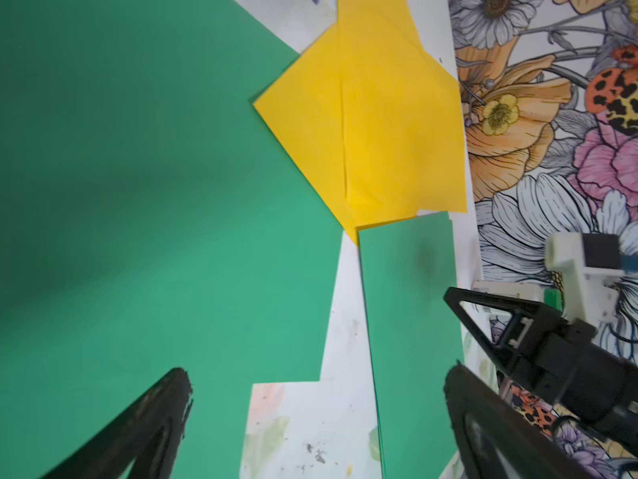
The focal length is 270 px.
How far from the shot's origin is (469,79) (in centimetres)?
48.7

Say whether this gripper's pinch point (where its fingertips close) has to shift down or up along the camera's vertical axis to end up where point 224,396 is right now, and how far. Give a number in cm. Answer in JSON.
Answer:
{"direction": "down", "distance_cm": 4.2}

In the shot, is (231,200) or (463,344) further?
(463,344)

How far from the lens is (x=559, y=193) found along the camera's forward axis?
0.43m

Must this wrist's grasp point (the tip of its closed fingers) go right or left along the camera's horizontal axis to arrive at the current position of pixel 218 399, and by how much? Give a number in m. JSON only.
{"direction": "left", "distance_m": 0.062}

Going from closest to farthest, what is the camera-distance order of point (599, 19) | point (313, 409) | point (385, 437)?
point (313, 409) → point (385, 437) → point (599, 19)

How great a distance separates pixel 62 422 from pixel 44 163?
0.351ft

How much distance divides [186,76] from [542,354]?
0.32m

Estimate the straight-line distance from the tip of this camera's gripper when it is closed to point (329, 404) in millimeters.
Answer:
150

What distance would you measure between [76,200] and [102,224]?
0.01 m

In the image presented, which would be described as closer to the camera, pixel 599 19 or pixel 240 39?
pixel 240 39

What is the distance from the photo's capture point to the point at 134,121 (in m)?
0.14

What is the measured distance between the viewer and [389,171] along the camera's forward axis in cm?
29.7

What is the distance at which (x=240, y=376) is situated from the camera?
175mm

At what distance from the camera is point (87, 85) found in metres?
0.13

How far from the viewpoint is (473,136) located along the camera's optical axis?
1.654 ft

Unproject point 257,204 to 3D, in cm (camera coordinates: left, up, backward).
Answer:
(4.3, 2.3, -18.8)

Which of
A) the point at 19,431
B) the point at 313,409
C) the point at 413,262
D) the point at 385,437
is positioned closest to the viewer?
the point at 19,431

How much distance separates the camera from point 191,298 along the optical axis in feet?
0.52

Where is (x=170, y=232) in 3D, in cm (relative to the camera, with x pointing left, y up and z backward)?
(8.3, 0.4, -15.1)

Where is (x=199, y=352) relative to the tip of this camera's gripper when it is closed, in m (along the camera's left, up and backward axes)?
(0.071, -0.014, -0.063)

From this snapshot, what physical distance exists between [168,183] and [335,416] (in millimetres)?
210

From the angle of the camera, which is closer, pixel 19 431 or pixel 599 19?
pixel 19 431

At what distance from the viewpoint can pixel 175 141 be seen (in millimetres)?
155

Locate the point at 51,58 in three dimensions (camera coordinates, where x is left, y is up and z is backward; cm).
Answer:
(12.2, 7.8, -12.2)

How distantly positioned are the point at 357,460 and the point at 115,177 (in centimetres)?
27.5
